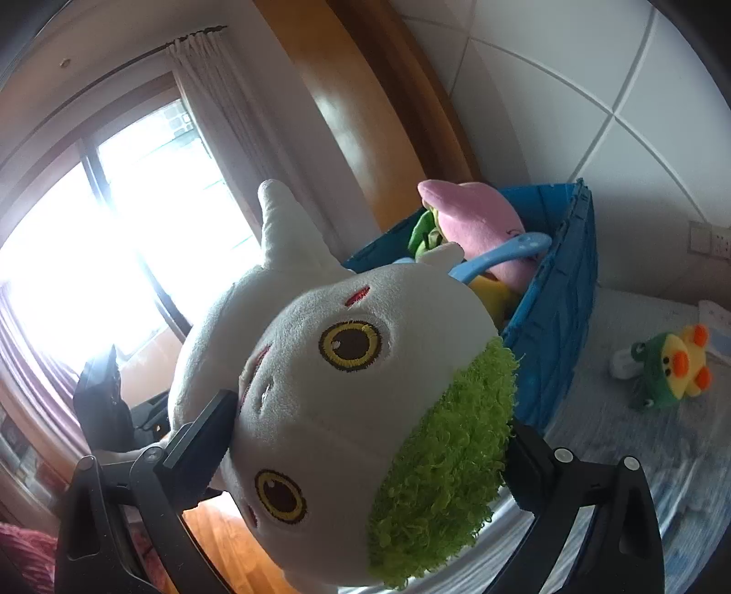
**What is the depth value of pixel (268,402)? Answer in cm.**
It's 8.3 centimeters away.

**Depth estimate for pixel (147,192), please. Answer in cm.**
Its depth is about 111.3 centimeters.

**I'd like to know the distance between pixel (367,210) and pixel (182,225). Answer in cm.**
Close to 102.1 centimeters.

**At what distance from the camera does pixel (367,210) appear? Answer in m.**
Around 1.295 meters.

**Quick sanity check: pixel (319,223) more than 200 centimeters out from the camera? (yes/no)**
No

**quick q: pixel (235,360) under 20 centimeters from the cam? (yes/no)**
Yes

